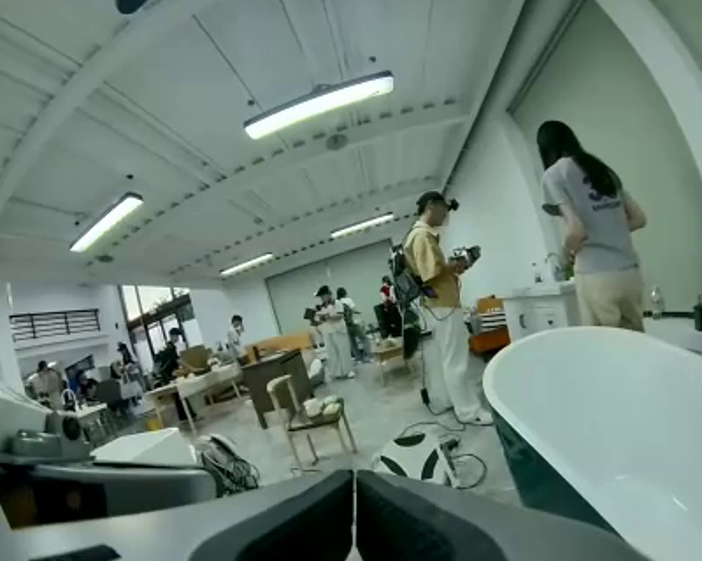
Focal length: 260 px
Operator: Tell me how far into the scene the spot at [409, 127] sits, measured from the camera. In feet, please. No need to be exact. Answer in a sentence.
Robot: It's 9 ft away.
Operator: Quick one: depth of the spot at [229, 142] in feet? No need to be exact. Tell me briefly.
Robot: 8 ft from the camera.
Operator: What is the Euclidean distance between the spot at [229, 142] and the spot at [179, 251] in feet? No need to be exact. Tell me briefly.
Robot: 8 ft
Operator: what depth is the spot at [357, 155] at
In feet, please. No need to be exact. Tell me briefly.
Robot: Somewhere near 11 ft.
